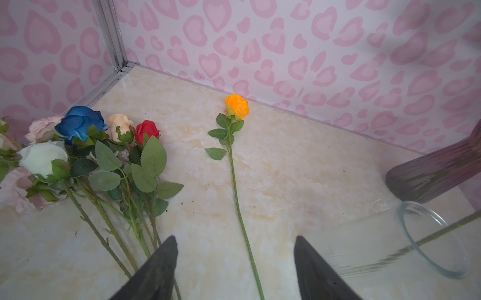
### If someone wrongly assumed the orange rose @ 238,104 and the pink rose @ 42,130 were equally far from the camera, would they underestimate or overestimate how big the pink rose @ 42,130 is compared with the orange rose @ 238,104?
overestimate

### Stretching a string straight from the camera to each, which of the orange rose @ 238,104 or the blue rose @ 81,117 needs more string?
the orange rose

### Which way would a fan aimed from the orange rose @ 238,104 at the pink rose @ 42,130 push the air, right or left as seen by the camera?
left

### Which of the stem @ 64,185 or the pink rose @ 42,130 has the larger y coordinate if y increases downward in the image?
the stem

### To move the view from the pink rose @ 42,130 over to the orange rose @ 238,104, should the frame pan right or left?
right

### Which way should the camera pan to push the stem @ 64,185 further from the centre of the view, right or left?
right

